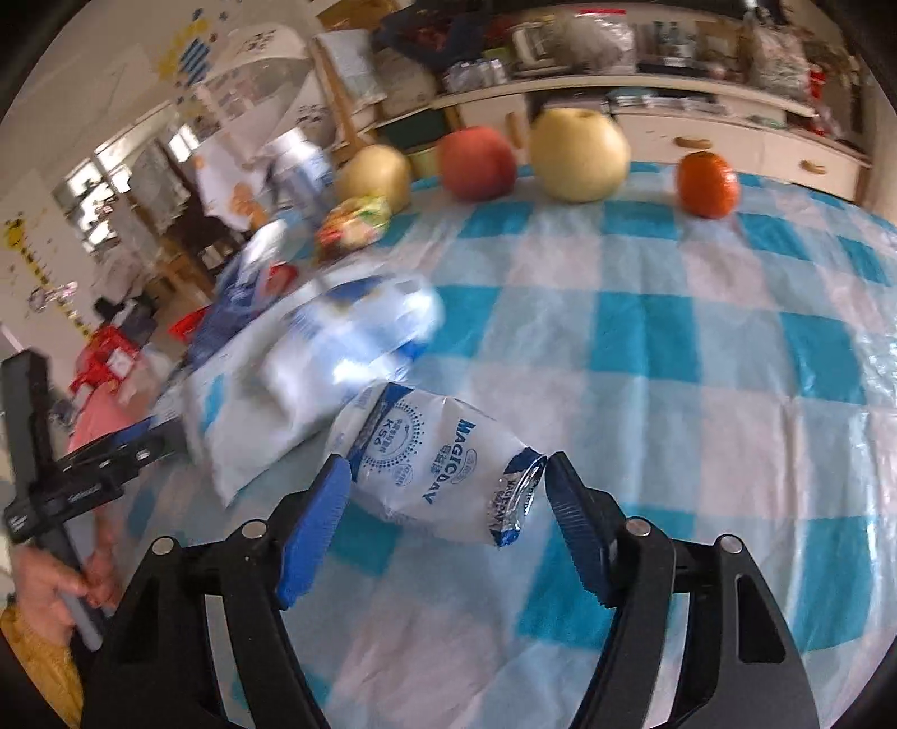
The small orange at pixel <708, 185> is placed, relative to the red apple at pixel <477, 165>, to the right in this shot.
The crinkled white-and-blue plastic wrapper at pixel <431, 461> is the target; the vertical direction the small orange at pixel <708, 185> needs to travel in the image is down.
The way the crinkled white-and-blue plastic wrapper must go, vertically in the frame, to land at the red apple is up.
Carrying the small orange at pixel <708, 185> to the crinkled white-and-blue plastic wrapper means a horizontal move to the left in the frame.
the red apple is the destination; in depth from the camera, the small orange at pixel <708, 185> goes farther
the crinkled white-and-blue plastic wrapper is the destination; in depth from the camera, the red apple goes closer
